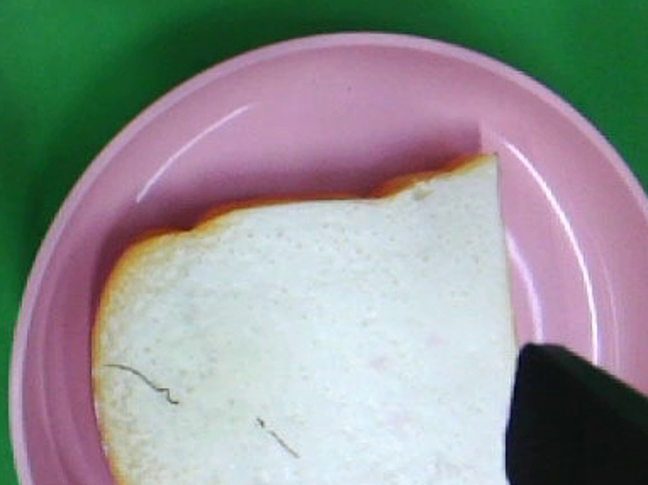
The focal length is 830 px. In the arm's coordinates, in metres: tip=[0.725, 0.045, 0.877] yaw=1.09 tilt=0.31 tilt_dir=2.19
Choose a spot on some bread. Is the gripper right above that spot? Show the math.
Bread: pixel (306, 356)
Where the gripper would land: (132, 257)
Offset right in the picture ≈ 0.052 m
Offset up in the picture ≈ -0.030 m
Picture right, in the arm's axes = (cos(yaw), sin(yaw)) = (cos(1.09), sin(1.09)) = (0.462, 0.887)
Picture up, in the arm's axes = (-sin(yaw), cos(yaw)) = (-0.887, 0.462)
Move = offset right × picture right + offset up × picture up = 0.052 × (0.462, 0.887) + (-0.030) × (-0.887, 0.462) = (0.051, 0.032) m
New position = tip + move = (0.725, 0.045) + (0.051, 0.032) = (0.776, 0.077) m
Length of the move = √(0.051² + 0.032²) = 0.060 m
Lined up (within 0.02 m)? 0.060 ≥ 0.02, so no
